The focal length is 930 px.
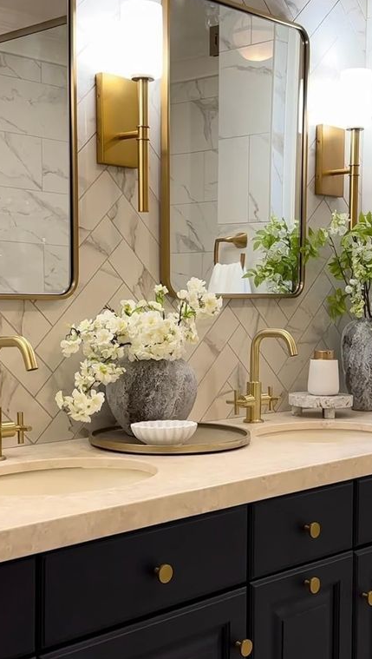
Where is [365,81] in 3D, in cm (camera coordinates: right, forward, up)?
(53, 279, 74)

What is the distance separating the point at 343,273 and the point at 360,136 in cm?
45

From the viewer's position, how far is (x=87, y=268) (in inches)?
86.2

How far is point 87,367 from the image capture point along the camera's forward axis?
6.77 feet

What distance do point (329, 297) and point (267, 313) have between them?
0.26 m

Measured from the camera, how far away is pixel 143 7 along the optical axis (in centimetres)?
219

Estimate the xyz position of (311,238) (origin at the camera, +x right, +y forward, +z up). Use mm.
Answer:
(363, 2693, 262)

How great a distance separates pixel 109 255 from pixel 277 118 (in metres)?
0.73

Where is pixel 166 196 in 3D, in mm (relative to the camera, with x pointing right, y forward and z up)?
(-47, 2341, 329)

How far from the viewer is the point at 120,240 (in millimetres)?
2261

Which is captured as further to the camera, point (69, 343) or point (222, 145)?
point (222, 145)

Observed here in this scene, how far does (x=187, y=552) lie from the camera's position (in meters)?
1.61

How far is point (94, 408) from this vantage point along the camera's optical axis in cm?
202

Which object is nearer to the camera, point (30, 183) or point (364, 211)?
point (30, 183)

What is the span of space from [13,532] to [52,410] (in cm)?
81

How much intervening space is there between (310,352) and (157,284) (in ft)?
2.19

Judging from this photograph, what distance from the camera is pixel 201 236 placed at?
243cm

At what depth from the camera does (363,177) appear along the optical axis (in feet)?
9.68

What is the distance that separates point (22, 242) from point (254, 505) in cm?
77

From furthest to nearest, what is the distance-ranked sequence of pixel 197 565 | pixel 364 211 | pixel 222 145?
1. pixel 364 211
2. pixel 222 145
3. pixel 197 565

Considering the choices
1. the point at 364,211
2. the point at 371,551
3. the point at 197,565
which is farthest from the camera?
the point at 364,211

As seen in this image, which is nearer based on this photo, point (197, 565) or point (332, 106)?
point (197, 565)

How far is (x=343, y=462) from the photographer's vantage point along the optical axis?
1923 millimetres
